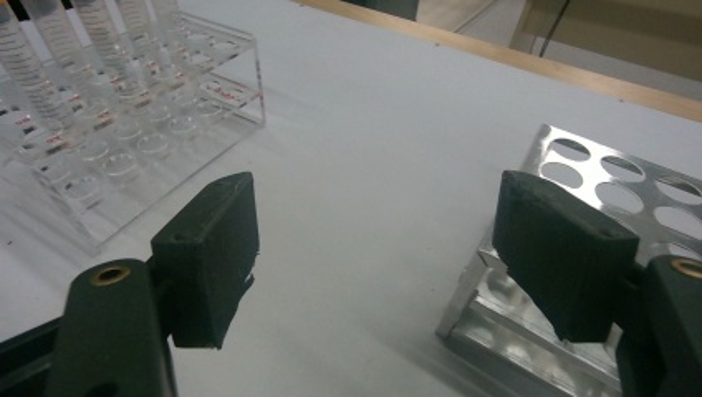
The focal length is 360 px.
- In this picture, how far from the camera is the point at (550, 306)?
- 8.1cm
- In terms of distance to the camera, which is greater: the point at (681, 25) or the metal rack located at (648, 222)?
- the point at (681, 25)
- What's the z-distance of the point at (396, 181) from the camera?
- 26.0cm
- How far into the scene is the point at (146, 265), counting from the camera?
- 7.1cm
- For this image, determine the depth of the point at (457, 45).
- 47.4cm
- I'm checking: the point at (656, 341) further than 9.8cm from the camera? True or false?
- false
